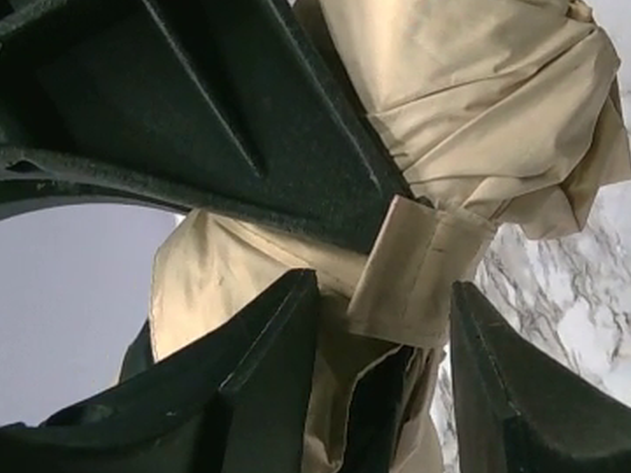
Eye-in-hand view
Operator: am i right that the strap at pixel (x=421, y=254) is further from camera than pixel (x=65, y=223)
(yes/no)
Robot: No
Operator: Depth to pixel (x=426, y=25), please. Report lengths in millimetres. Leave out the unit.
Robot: 143
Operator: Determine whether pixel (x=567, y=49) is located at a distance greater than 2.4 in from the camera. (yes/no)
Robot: Yes
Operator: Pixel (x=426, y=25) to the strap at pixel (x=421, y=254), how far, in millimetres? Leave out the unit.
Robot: 49
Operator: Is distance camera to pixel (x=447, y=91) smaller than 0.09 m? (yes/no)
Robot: No
